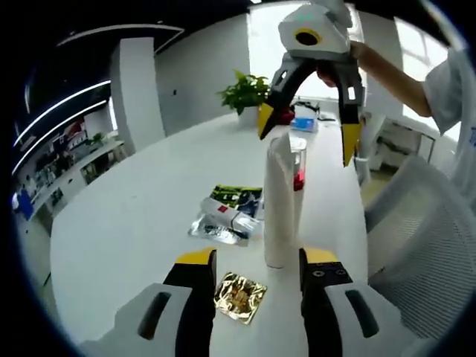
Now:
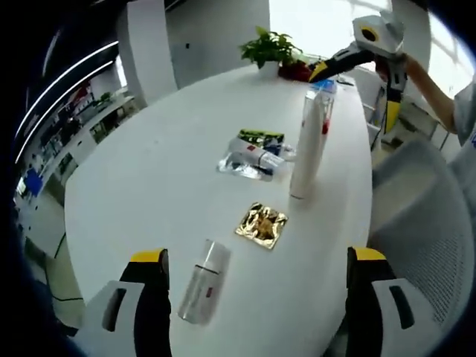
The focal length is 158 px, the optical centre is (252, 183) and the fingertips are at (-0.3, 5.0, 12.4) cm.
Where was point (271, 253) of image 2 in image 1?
[248, 329]
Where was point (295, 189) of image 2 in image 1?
[270, 257]
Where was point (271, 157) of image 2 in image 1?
[245, 218]
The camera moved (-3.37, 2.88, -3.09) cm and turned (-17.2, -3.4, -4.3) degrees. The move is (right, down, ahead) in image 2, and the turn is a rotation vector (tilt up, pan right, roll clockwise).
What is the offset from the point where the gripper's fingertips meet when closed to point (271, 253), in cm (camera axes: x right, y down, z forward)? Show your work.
In image 1: (248, 329)
Lens distortion: too large to triangulate
Estimated depth ≈ 20.9 cm
Right of the camera ≈ 2.6 cm
Down from the camera ≈ 10.0 cm
Offset = (right, down, depth) - fingertips = (2.6, 10.0, 20.9) - (-0.3, 5.0, 12.4) = (2.9, 5.0, 8.5) cm
Between the fingers? no
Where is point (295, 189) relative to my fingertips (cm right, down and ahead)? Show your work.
In image 1: (270, 257)
Lens distortion: small
Corrected for the turn = (270, 257) rotated by (17.2, 3.4, 4.3) degrees = (274, 207)
Disparity in x = 274 - 295 = -21 px
Pixels from centre = 274 - 252 = 22 px
Depth = (focal length · move right - pixels from centre · move ahead) / disparity = (158 · (-3.37) - 22 · (-3.09)) / (-21) = (-532.46 - (-67.98)) / (-21) = -464.48 / (-21) = 22.1 cm
Right of the camera = (x - centre x) · depth / focal length = (295 - 252) · 22.1 / 158 = 6.0 cm
Down from the camera = (y - centre y) · depth / focal length = (189 - 183) · 22.1 / 158 = 0.8 cm
Offset = (right, down, depth) - fingertips = (6.0, 0.8, 22.1) - (-0.3, 5.0, 12.4) = (6.3, -4.2, 9.7) cm
Between the fingers? no
